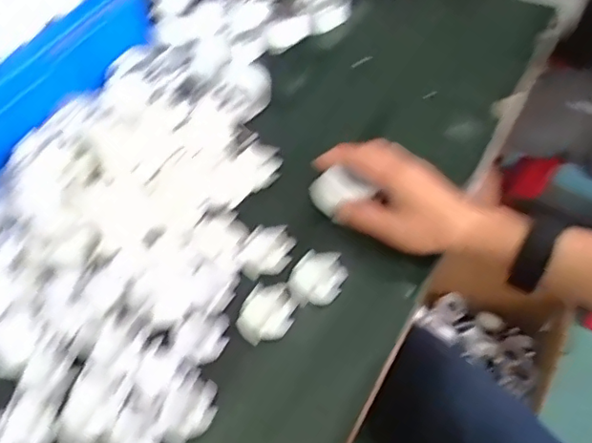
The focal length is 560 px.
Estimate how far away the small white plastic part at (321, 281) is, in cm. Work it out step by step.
Edges: (289, 276), (348, 276)
Actual size ≈ 4.9 cm
Size in the image = 348 - 289 = 59 px
Distance from the camera = focal length * actual size / size in the image = 560 * 4.9 / 59 = 46.5 cm
